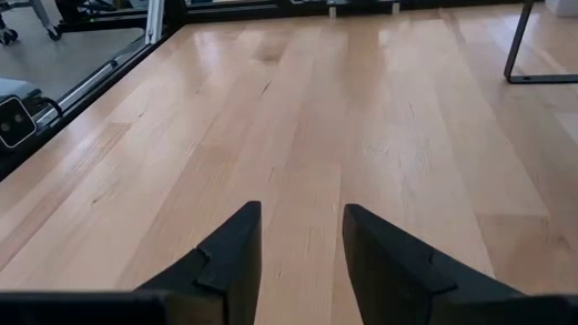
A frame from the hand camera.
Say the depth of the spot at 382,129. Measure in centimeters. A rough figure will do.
Roughly 35 cm from the viewpoint.
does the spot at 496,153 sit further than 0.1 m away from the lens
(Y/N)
Y
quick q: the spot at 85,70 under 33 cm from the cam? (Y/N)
N
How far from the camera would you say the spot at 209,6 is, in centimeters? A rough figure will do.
71 cm, roughly.
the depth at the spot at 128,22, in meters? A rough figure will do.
That's 0.73 m.
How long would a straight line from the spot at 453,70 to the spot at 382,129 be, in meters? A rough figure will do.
It's about 0.15 m.
